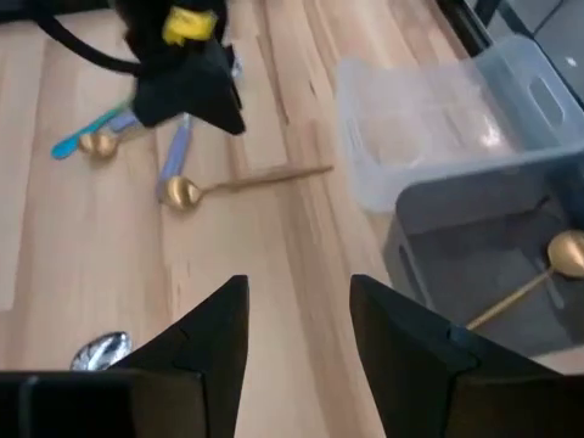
### which way vertically in the image should the gripper go to move toward the pale handle located at (x=518, y=293), down or up?
down

### For the gold spoon located at (x=576, y=251) to reach the location of the pale handle located at (x=518, y=293), what distances along the camera's left/right, up/down and forward/back are needed? [centimeters]
left by 4.8, down by 3.8 and forward by 0.4

